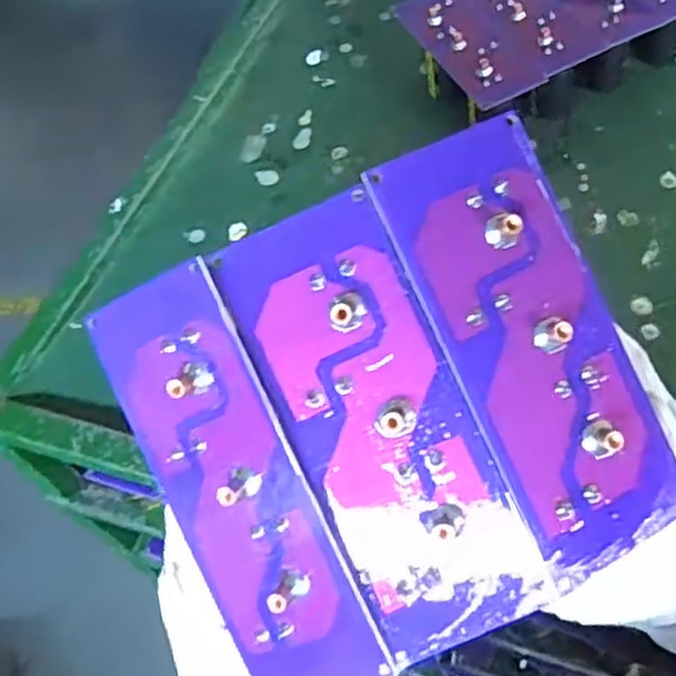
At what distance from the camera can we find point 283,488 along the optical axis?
24.7cm

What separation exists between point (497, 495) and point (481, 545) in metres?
0.016

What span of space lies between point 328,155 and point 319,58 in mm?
114

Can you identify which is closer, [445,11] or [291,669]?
[291,669]

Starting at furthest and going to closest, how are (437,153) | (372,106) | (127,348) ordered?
(372,106) > (127,348) > (437,153)

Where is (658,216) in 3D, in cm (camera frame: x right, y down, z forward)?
(21.5, -8.1, 49.6)

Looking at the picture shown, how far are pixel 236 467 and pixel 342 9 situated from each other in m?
0.535

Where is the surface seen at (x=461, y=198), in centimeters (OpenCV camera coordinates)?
(3.7, -4.3, 23.1)

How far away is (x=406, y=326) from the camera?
9.26 inches

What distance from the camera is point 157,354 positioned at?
0.826 feet

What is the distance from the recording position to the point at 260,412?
0.799 feet

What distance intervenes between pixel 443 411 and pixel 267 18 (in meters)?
0.539

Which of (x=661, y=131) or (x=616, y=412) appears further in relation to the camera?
(x=661, y=131)

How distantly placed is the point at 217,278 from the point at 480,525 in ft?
0.360

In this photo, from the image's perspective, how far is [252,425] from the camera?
0.246 m

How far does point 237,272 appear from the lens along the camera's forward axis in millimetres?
243

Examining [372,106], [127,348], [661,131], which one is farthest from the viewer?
[372,106]

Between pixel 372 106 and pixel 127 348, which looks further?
pixel 372 106

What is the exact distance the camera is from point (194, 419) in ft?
0.839

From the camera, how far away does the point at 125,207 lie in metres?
0.561

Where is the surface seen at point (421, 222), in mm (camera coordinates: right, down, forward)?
(25, -35, 229)

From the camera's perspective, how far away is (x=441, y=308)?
229 mm

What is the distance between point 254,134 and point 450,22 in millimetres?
174
